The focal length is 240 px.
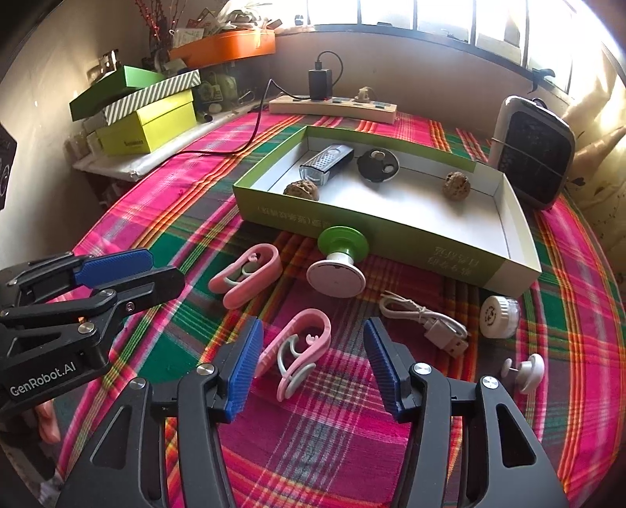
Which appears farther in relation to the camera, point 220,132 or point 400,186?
point 220,132

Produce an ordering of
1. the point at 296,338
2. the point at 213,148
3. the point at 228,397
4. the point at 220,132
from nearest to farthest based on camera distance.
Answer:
the point at 228,397, the point at 296,338, the point at 213,148, the point at 220,132

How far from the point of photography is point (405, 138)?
31.6 centimetres

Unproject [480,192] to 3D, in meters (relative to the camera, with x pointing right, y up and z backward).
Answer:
(0.194, 0.080, -0.218)

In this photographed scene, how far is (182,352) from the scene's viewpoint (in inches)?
4.98

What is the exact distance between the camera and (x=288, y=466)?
0.283ft

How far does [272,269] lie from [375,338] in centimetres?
7.6

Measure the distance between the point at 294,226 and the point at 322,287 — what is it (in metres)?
0.058

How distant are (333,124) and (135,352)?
40.7 centimetres

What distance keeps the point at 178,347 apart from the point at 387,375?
0.123 meters

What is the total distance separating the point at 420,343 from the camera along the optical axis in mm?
125

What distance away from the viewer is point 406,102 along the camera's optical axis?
0.453m

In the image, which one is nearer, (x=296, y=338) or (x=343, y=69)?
(x=296, y=338)

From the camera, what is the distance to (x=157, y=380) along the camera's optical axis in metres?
0.114

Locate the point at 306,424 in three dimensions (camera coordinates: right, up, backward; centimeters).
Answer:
(-0.2, -8.1, -10.1)

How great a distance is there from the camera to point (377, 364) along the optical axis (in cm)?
9.1

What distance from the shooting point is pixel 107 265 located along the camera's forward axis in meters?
0.110
